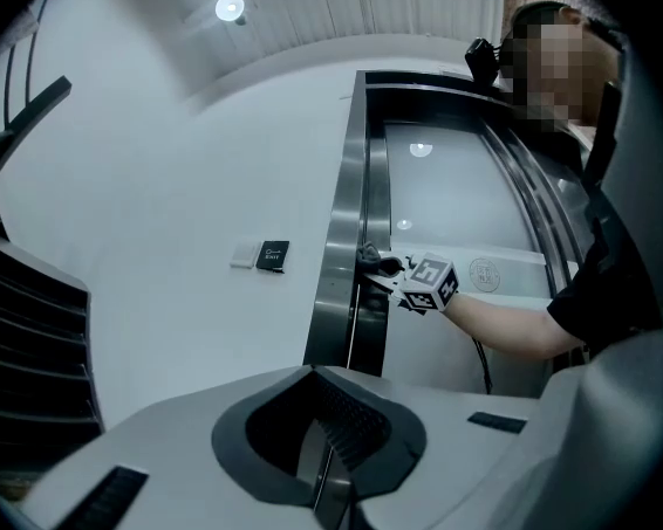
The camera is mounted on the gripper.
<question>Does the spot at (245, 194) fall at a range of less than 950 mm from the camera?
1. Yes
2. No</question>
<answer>1</answer>
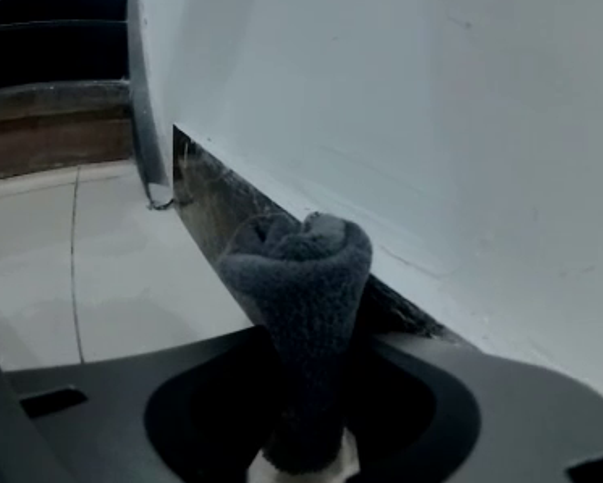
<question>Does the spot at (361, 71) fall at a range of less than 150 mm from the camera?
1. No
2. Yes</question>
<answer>2</answer>
